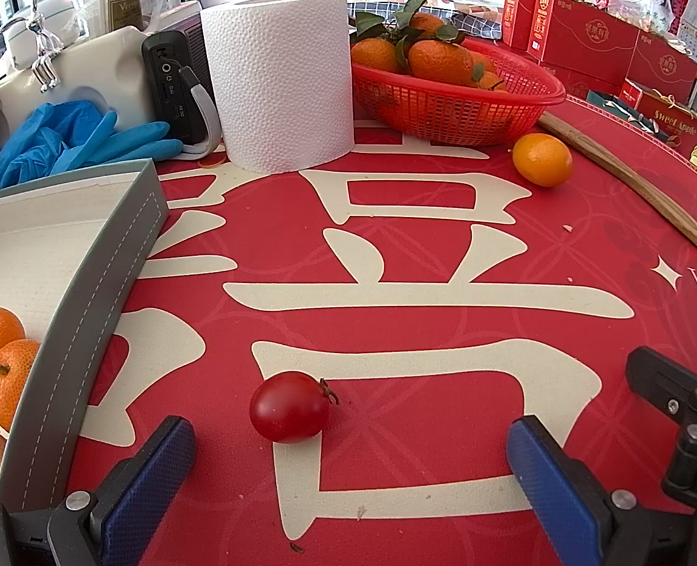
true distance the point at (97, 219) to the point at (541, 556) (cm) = 26
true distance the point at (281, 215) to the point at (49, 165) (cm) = 18
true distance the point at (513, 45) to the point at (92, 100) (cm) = 149
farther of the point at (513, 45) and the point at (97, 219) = point at (513, 45)
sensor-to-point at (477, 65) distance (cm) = 23
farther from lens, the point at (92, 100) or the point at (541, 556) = point at (92, 100)
